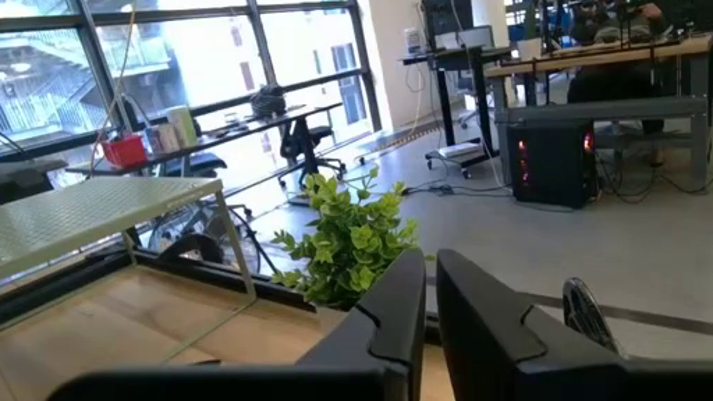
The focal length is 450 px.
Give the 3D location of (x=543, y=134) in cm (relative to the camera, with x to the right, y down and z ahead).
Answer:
(116.1, -41.0, 269.1)

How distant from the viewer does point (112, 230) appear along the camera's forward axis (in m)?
0.425

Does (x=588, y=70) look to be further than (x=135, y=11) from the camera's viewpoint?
No

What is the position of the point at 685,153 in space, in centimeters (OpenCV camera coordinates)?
(242.2, -34.2, 309.7)

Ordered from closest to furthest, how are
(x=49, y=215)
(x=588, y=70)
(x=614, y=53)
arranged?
(x=49, y=215)
(x=614, y=53)
(x=588, y=70)

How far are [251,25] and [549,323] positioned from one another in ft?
14.950

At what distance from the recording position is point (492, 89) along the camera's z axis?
10.717 feet

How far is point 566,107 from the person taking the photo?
270.1 centimetres

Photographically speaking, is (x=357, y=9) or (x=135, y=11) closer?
(x=135, y=11)

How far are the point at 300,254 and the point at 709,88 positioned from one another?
2903 millimetres

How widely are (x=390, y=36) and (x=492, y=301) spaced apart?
4981 millimetres

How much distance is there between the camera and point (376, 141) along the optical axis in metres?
4.961

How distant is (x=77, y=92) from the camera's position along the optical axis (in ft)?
11.250

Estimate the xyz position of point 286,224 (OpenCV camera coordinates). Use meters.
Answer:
(-0.510, 0.176, 3.389)

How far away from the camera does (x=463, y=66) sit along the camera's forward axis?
3.319 meters

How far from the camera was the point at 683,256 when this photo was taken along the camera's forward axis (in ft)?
6.404

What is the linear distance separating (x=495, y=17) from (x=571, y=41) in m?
0.667

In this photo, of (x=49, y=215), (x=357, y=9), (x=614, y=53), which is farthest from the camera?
(x=357, y=9)

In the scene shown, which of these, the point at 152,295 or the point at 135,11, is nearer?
the point at 152,295

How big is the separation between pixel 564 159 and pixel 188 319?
2.584 meters

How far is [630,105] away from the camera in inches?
98.91

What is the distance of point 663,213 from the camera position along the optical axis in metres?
2.367

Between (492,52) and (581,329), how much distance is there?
3.218m
